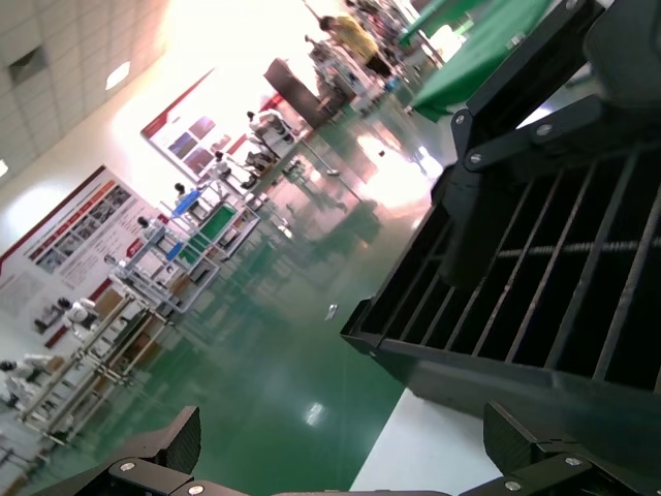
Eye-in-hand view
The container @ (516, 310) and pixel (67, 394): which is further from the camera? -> pixel (67, 394)
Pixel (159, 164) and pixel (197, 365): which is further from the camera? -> pixel (159, 164)
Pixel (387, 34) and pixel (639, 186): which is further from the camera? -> pixel (387, 34)
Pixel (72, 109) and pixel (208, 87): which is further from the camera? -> pixel (208, 87)
